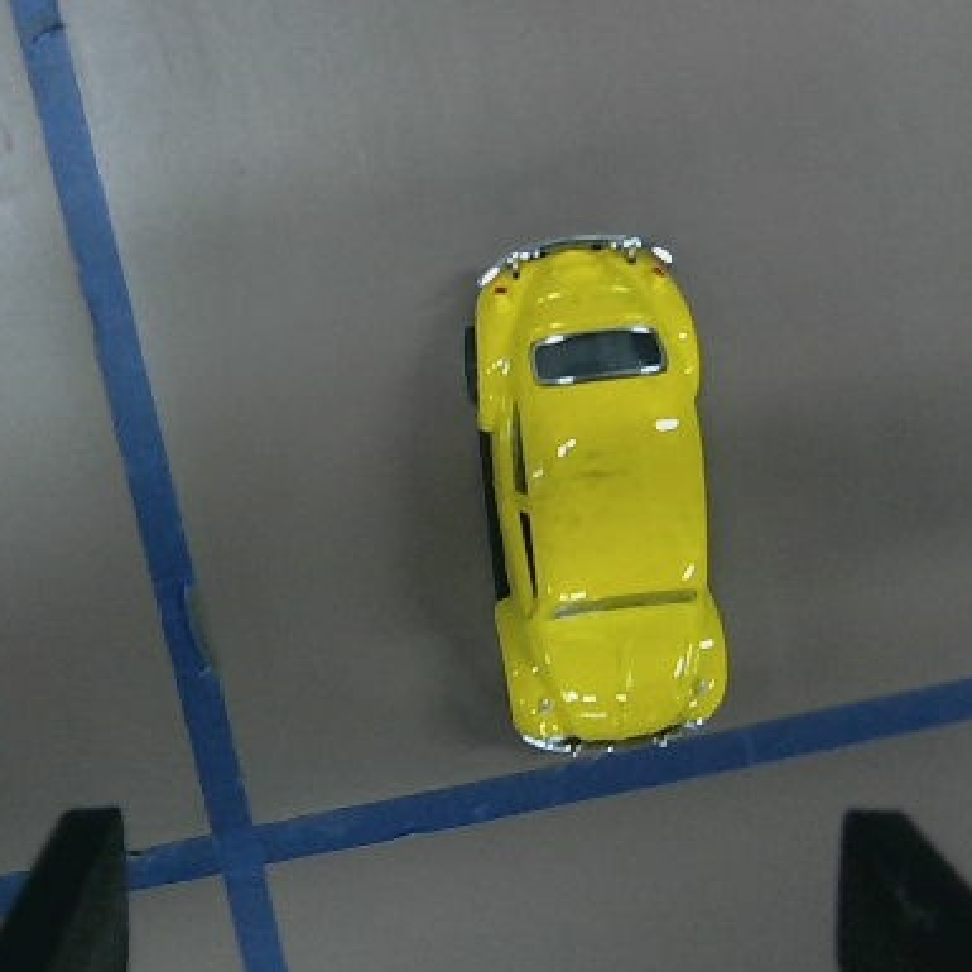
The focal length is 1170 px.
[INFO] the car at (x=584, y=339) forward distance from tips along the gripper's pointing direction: 8.2 centimeters
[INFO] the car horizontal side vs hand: right
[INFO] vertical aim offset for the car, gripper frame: up 6.5 centimeters
